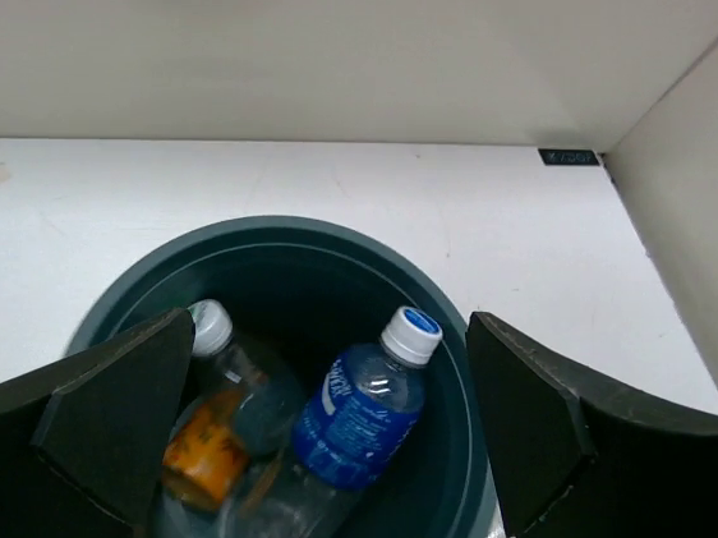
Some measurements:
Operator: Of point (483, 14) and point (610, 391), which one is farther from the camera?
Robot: Depth comparison of point (610, 391) and point (483, 14): the farther is point (483, 14).
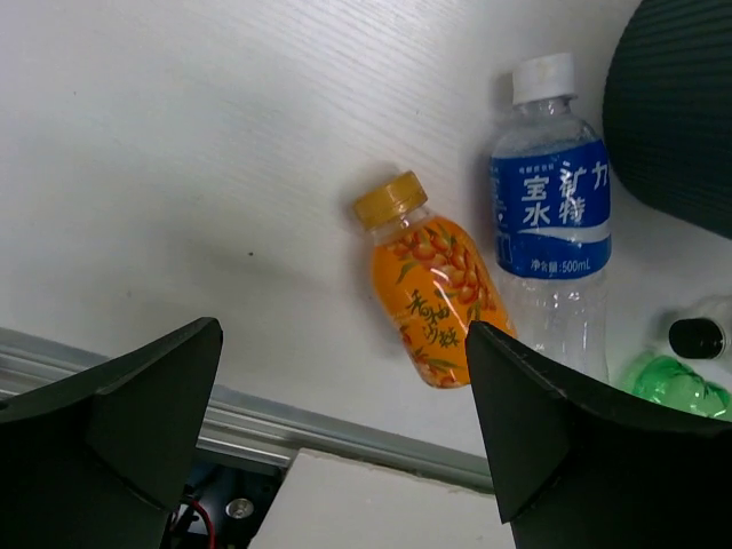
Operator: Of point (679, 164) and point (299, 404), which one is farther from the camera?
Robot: Depth comparison of point (299, 404) and point (679, 164): the farther is point (299, 404).
